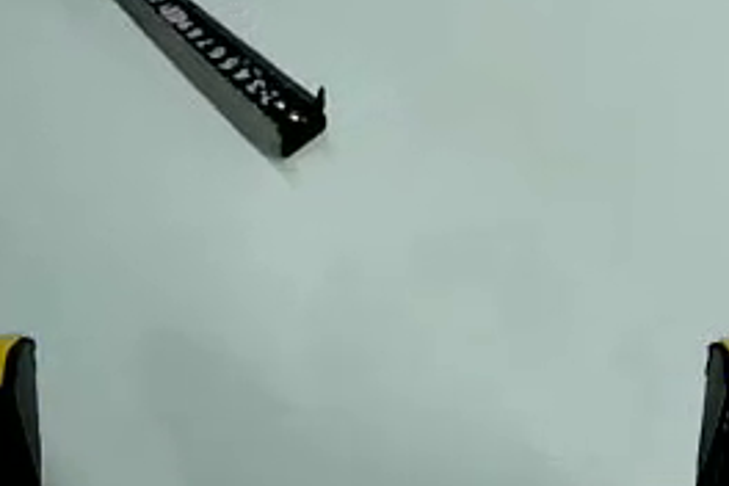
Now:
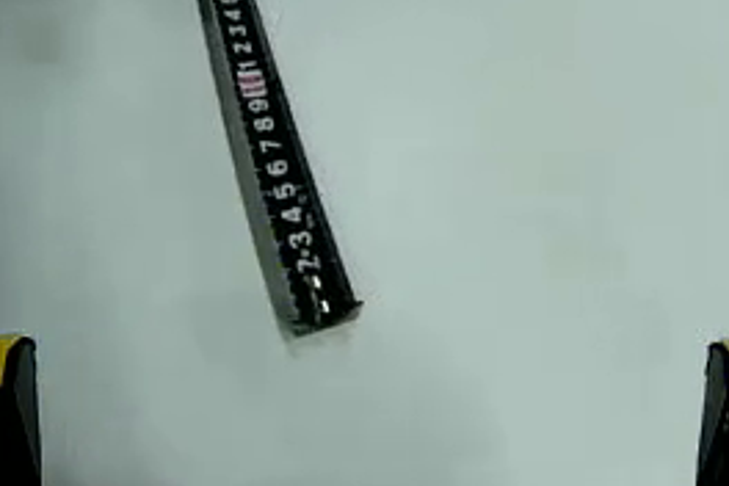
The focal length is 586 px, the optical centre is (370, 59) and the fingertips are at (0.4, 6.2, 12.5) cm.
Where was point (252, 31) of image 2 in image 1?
out of view
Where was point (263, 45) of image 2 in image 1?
out of view
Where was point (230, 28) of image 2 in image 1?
[152, 0]
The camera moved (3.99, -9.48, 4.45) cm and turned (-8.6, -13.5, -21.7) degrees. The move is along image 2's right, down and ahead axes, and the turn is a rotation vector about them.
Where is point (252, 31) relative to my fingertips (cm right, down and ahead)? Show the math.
In image 1: out of view, so can't triangulate
Depth by eye ≈ 25.5 cm
Right of the camera = (x - centre x) · depth / focal length = (252 - 370) · 25.5 / 586 = -5.1 cm
Down from the camera = (y - centre y) · depth / focal length = (31 - 59) · 25.5 / 586 = -1.2 cm
Offset = (right, down, depth) - fingertips = (-5.1, -1.2, 25.5) - (0.4, 6.2, 12.5) = (-5.5, -7.4, 13.0) cm
Between the fingers? no
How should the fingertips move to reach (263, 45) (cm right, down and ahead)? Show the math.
In image 1: out of view, so can't triangulate
Depth by eye ≈ 25.1 cm
Right of the camera = (x - centre x) · depth / focal length = (263 - 370) · 25.1 / 586 = -4.6 cm
Down from the camera = (y - centre y) · depth / focal length = (45 - 59) · 25.1 / 586 = -0.6 cm
Offset = (right, down, depth) - fingertips = (-4.6, -0.6, 25.1) - (0.4, 6.2, 12.5) = (-5.0, -6.8, 12.6) cm
Between the fingers? no
